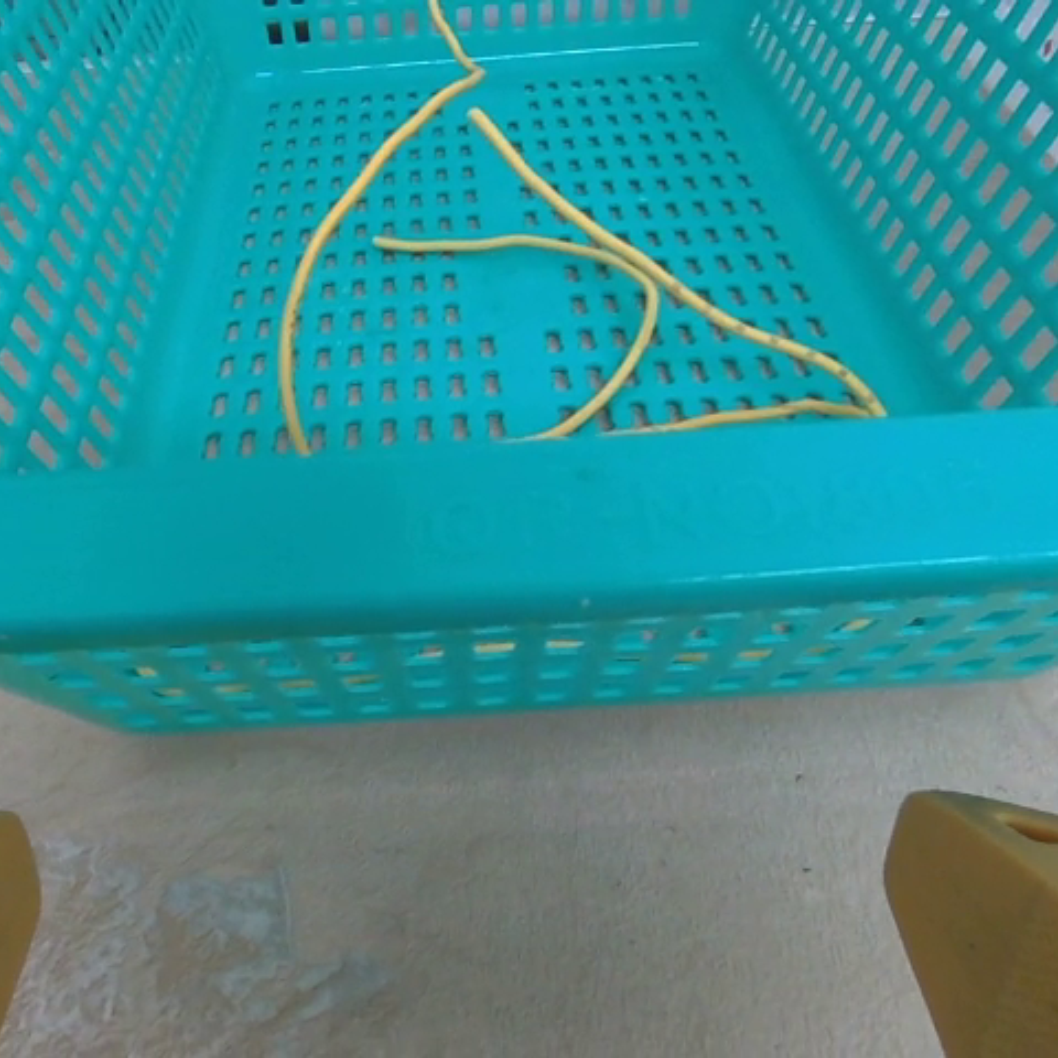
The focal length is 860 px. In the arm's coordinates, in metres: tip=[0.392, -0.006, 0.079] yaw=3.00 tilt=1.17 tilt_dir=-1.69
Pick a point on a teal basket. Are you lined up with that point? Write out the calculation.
Teal basket: pixel (362, 574)
Spot straight below the gripper: (452, 837)
Gap right in the image: about -0.006 m
Gap up in the image: about 0.006 m
Image right, in the arm's axes = (cos(yaw), sin(yaw)) = (cos(3.00), sin(3.00)) = (-0.990, 0.141)
Image up, in the arm's axes = (-sin(yaw), cos(yaw)) = (-0.141, -0.990)
Move = gap right * image right + gap up * image up = -0.006 * (-0.990, 0.141) + 0.006 * (-0.141, -0.990) = (0.005, -0.007) m
Target = tip + move = (0.392, -0.006) + (0.005, -0.007) = (0.397, -0.013) m
Length of the move = sqrt(0.005^2 + (-0.007)^2) = 0.009 m
Lined up (within 0.02 m)? 0.009 < 0.02, so yes
